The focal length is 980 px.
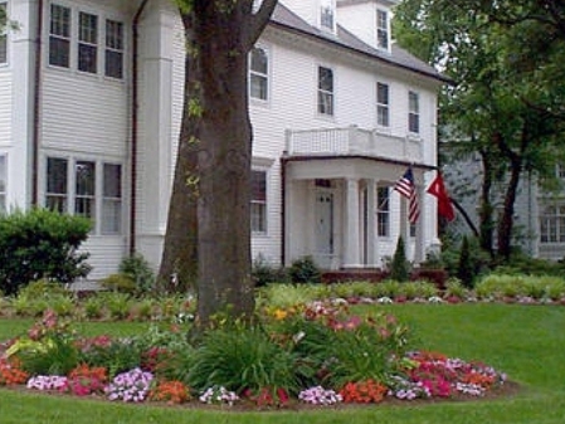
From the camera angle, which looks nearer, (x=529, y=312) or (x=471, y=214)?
(x=529, y=312)

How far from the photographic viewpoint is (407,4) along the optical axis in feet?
77.3

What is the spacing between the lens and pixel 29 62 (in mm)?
21486

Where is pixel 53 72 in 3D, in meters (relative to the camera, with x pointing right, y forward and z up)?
(-5.21, 22.10, 3.18)

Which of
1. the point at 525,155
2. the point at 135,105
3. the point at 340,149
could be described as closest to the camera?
the point at 135,105

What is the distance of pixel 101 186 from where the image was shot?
23.2m

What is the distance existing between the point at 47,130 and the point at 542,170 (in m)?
27.8

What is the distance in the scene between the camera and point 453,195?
1903 inches

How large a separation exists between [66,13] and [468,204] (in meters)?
31.5

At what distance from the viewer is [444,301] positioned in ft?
73.2

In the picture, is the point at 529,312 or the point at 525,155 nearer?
the point at 529,312

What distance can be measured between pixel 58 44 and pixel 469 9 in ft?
31.3

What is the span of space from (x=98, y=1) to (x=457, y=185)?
97.7 ft

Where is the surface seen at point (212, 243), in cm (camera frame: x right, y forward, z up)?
(-77, 1069, -34)

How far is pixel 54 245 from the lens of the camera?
20.3m

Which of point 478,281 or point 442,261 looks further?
point 442,261

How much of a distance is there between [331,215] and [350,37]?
6576mm

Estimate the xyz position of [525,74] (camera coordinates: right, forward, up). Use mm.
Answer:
(6749, 27521, 3817)

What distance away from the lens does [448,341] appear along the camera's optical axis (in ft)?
47.4

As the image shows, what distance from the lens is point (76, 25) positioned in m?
22.7

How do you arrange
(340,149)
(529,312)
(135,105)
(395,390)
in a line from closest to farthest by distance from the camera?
(395,390)
(529,312)
(135,105)
(340,149)

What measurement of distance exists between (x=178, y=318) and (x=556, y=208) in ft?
133

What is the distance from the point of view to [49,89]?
2199cm
